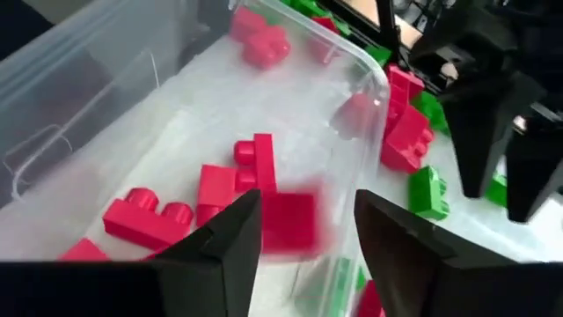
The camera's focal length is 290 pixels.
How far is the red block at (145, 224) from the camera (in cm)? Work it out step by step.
Physical span: about 3.9 cm
Endpoints: (138, 244), (156, 197)
Apparent span = sqrt((156 - 138)^2 + (244 - 197)^2) = 50 px
Depth = focal length * physical span / apparent span = 290 * 3.9 / 50 = 22.6 cm
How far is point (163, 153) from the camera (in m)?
0.285
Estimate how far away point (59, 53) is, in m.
0.143
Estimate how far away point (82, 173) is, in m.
0.252
